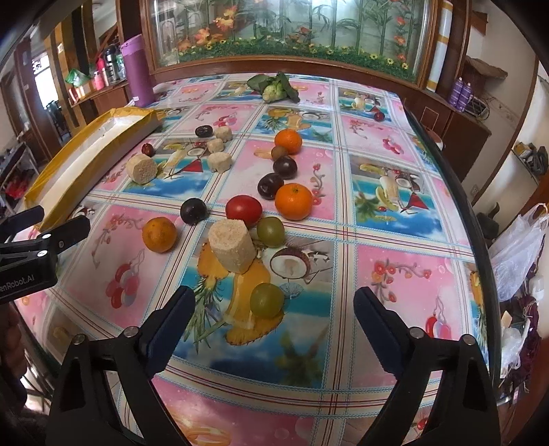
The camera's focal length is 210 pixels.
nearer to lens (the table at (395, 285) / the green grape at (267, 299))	green grape
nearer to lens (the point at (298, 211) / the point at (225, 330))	point at (225, 330)
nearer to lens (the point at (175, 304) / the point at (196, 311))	point at (175, 304)
